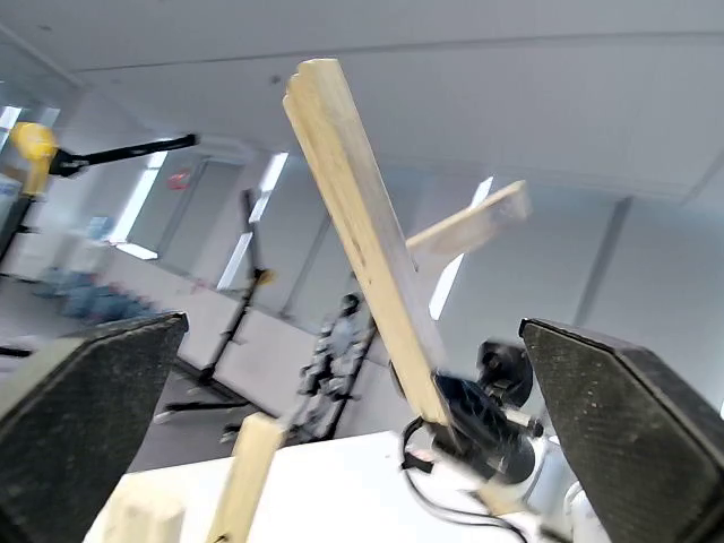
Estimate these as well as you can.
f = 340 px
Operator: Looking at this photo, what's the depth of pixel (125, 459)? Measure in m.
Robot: Its depth is about 0.076 metres.
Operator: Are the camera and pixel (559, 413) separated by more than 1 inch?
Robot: Yes
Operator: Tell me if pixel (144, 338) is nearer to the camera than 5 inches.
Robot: Yes
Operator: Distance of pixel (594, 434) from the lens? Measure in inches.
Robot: Around 2.8 inches.
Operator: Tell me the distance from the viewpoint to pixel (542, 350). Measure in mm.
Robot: The camera is 88 millimetres from pixel (542, 350).
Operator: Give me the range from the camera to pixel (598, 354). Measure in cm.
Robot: Estimated at 6.8 centimetres.
